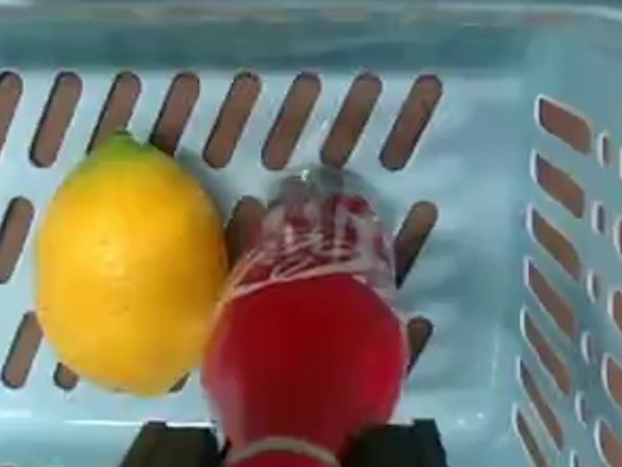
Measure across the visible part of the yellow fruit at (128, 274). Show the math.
Actual size ≈ 7.7 cm
Opposite edges: (78, 374), (182, 167)
Apparent size = √((182 - 78)² + (374 - 167)²) = 232 px
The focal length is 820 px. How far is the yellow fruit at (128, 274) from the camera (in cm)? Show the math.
Depth = focal length · actual size / apparent size = 820 · 7.7 / 232 = 27.2 cm
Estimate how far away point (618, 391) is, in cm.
21.4
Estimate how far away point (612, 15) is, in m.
0.134
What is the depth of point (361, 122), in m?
0.300
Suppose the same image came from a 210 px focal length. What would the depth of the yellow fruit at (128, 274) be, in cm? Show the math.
Depth = focal length · actual size / apparent size = 210 · 7.7 / 232 = 7.0 cm
